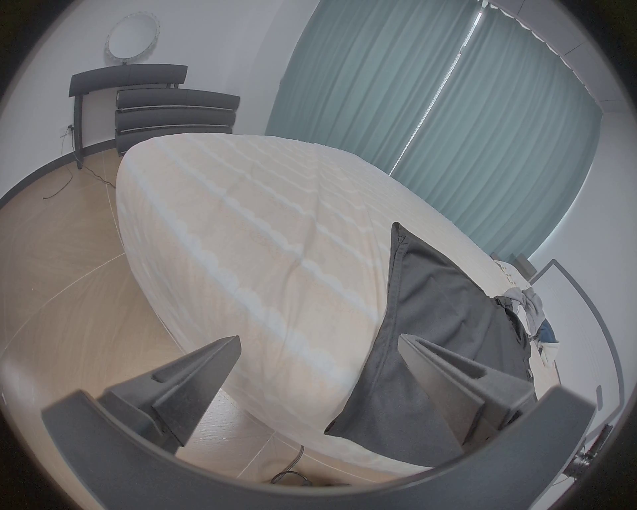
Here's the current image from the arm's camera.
Looking at the point at (447,161) and the point at (197,330), the camera sits closer to the point at (197,330).
The range from the camera to the point at (246,246) is 16.8 centimeters.
Comparing the point at (397,131) with the point at (451,320), the object at greater depth is the point at (397,131).
The Euclidean distance from the point at (197,330) to the point at (447,161) measures 191.9 centimeters.
Of the two, the point at (345,207) and the point at (440,158), the farther is the point at (440,158).
Measured point to point, the point at (440,158) and the point at (345,207) are 159.2 centimeters apart.
